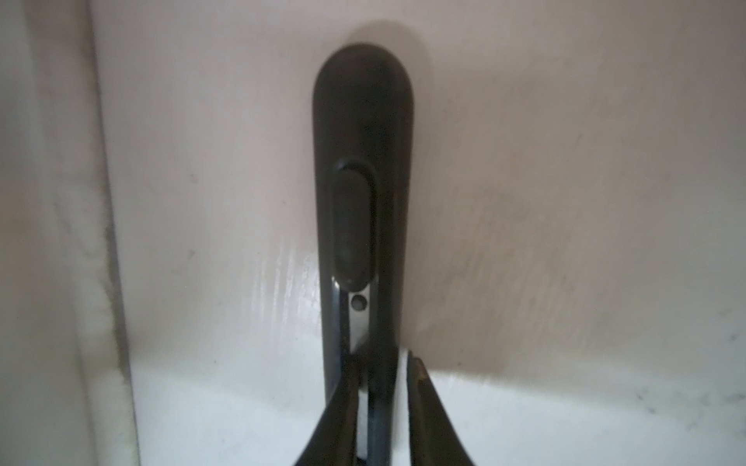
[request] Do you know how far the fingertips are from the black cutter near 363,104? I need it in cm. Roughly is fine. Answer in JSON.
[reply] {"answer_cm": 9}
